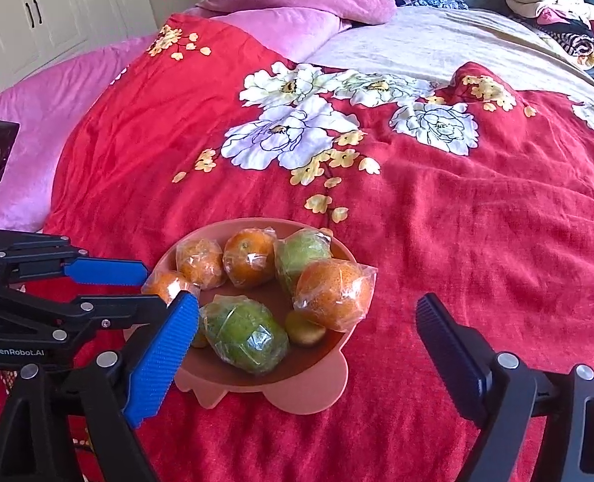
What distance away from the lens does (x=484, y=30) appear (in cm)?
68.6

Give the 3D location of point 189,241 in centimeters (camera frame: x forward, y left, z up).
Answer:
(22.9, 8.3, -0.1)

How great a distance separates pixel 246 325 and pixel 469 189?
0.659 ft

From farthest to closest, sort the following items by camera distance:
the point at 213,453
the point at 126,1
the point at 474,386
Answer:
1. the point at 126,1
2. the point at 213,453
3. the point at 474,386

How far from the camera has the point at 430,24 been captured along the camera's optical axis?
2.560 feet

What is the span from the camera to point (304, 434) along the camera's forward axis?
0.466 feet

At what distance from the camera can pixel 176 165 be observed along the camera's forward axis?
333 millimetres

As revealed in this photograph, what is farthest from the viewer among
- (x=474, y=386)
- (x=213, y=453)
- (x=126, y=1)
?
(x=126, y=1)

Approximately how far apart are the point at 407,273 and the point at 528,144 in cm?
23.5

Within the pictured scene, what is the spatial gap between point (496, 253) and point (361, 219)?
108 mm

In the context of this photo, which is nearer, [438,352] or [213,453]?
[438,352]

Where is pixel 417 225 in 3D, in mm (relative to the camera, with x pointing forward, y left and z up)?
(213, -88, 10)

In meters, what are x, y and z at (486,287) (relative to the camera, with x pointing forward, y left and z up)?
(0.173, -0.123, -0.033)

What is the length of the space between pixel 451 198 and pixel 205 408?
0.235 m

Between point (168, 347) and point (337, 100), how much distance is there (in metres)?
0.375

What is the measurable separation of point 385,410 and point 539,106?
0.455 meters

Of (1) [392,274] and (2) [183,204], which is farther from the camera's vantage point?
(2) [183,204]

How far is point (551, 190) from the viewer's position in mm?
194

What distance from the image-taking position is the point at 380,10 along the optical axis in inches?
29.63

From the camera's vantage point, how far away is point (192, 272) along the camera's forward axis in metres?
0.210

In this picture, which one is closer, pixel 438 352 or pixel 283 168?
pixel 438 352

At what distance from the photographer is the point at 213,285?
21.7 centimetres

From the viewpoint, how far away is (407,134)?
0.933 ft
